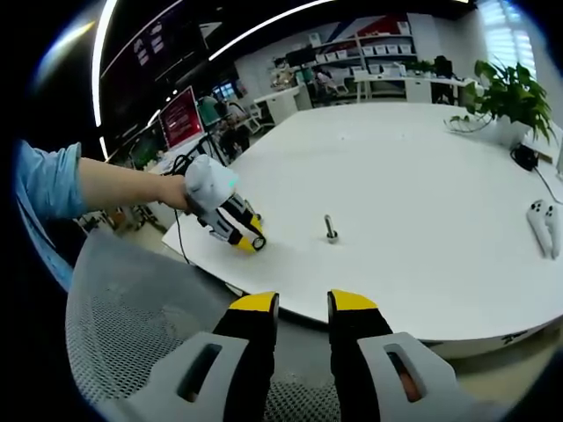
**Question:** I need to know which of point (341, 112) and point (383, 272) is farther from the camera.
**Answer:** My answer is point (341, 112).

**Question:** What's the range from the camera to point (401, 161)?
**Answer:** The camera is 0.438 m from point (401, 161).

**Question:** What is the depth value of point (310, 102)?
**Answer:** Close to 3.716 m.

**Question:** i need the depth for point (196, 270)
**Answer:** It's about 0.380 m away.

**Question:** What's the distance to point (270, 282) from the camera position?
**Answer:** Somewhere near 0.306 m.

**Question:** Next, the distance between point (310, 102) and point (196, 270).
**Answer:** 4.274 m or so.

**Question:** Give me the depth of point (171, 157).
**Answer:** Approximately 0.719 m.

